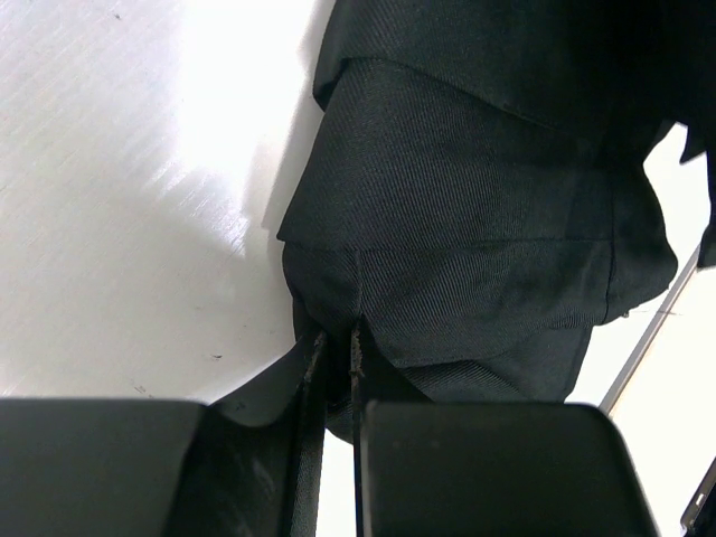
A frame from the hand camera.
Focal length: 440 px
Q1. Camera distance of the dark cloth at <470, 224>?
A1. 14.9 cm

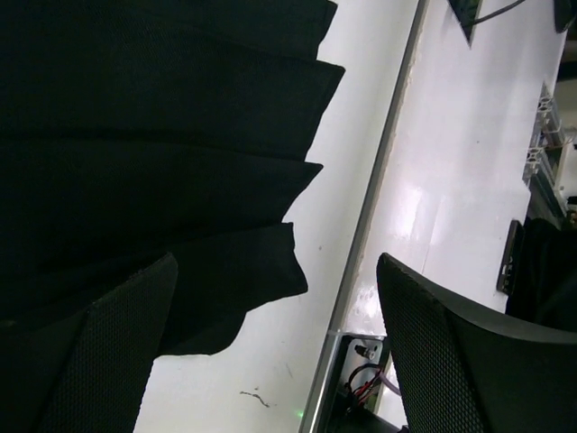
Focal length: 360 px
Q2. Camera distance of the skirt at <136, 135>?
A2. 19.0 cm

